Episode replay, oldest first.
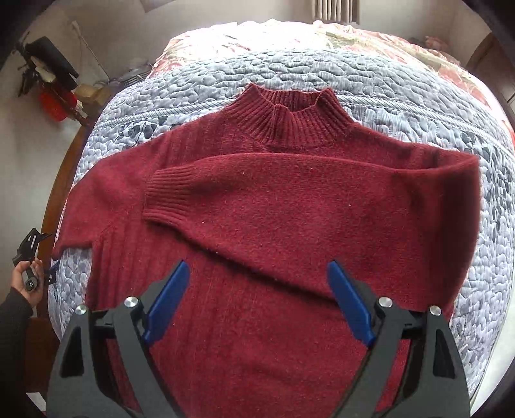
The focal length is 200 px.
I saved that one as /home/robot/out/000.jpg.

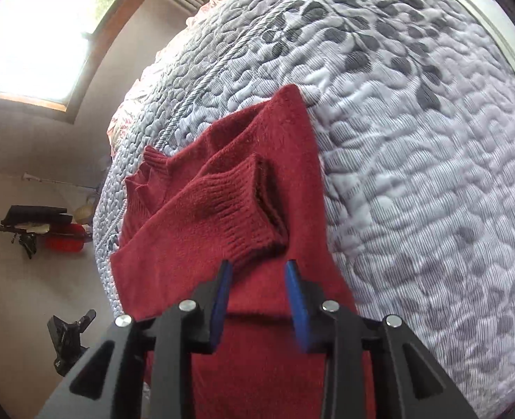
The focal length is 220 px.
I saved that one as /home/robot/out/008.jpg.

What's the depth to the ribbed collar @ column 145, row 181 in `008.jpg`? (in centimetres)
30.9 cm from the camera.
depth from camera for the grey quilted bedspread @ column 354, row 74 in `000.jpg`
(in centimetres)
It's 20.5 cm away.
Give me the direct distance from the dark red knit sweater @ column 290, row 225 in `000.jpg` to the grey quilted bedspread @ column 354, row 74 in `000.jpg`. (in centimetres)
It comes to 23.8 cm.
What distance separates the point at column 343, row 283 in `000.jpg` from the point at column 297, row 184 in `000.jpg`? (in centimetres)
About 11.8 cm, straight-line.
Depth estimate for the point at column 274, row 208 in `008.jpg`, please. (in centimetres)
About 17.0 cm.
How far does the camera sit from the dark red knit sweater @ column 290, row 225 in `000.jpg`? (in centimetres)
Approximately 17.8 cm.
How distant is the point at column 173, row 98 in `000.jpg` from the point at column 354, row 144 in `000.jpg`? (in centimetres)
Close to 30.4 cm.
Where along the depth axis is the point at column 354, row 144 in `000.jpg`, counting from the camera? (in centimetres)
Roughly 19.0 cm.
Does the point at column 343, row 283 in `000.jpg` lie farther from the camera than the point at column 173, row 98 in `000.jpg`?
no
